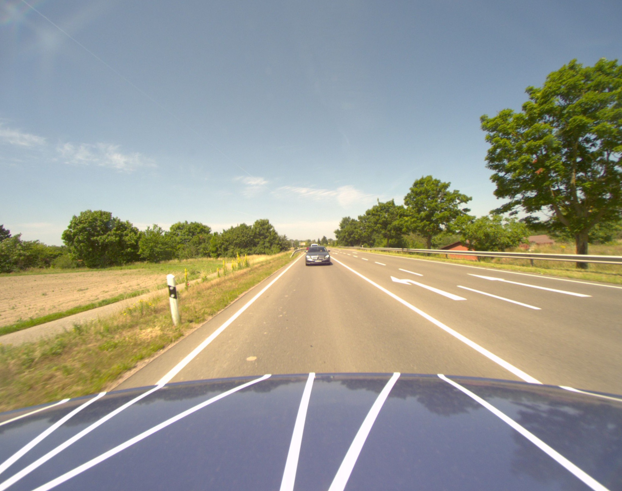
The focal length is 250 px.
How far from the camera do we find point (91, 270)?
43.9m

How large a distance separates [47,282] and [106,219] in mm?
23807

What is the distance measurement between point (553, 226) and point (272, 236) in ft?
155

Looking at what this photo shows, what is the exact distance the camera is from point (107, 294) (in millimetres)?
17920

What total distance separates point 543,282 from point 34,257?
75.3 metres

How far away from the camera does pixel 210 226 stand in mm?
71666

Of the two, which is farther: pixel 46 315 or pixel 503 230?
pixel 503 230

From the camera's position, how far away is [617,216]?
10856 mm

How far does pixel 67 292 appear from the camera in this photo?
64.8ft

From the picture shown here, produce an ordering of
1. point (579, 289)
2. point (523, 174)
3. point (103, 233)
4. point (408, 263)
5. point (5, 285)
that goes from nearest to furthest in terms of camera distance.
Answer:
point (579, 289) < point (523, 174) < point (408, 263) < point (5, 285) < point (103, 233)

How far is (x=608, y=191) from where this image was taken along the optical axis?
10.8m

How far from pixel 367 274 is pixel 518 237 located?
107 ft

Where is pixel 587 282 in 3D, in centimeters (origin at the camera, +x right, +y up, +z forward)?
(965, -128, 864)

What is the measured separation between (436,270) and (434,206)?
1340cm

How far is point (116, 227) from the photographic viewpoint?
49.7 meters

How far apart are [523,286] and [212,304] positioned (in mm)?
10194

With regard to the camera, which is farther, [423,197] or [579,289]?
[423,197]

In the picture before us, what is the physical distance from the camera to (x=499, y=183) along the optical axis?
14655 mm

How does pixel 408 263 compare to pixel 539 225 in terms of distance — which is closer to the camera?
pixel 539 225

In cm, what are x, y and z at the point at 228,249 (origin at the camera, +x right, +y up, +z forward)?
(-1767, -87, 5362)

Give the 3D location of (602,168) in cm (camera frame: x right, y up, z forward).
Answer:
(1293, 341, 1104)

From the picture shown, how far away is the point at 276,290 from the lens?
955 cm

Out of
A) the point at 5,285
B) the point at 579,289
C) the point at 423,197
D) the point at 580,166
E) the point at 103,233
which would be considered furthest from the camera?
the point at 103,233
